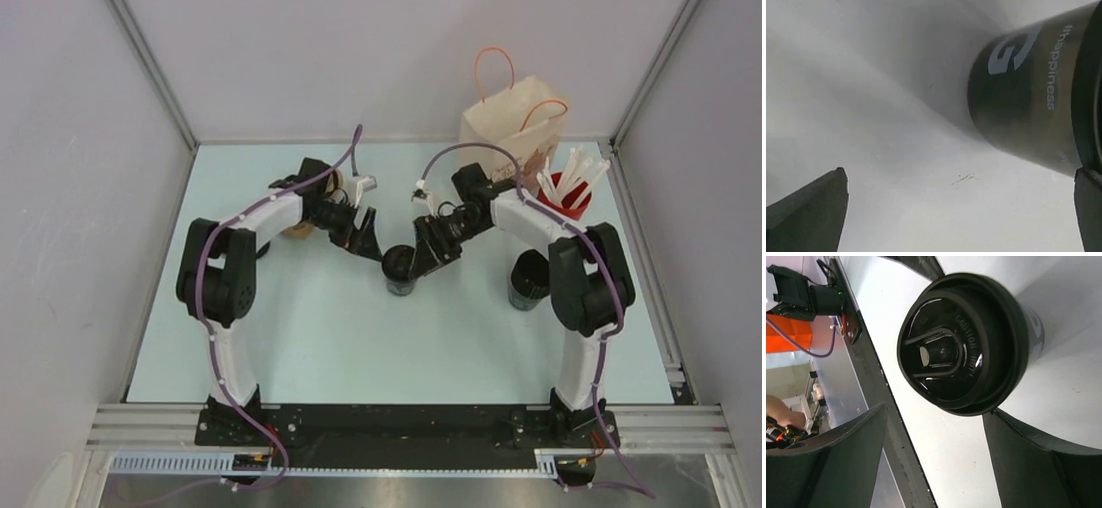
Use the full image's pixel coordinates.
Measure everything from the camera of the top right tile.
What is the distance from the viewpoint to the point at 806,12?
0.18m

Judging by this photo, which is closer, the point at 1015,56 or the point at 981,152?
the point at 1015,56

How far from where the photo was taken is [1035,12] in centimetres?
24.9

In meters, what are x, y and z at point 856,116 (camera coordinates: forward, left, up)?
(0.202, 0.036, 0.005)

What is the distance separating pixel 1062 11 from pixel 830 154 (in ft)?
0.55

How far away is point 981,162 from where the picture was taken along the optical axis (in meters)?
0.24

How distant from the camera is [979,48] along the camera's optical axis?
23.3 centimetres

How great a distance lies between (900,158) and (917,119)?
0.02 m

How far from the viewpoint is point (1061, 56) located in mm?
156

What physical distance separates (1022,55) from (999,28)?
0.06 metres

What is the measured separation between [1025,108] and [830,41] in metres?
0.09

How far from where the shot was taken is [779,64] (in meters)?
0.18

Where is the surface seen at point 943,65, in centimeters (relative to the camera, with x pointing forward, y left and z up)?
(22.2, -0.5, 3.2)

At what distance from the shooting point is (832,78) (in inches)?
7.65

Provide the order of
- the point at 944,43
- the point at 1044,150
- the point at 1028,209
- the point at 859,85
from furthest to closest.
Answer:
the point at 1028,209 → the point at 944,43 → the point at 859,85 → the point at 1044,150

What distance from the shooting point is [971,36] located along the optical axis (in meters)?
0.23

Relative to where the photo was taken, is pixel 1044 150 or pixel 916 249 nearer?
pixel 1044 150
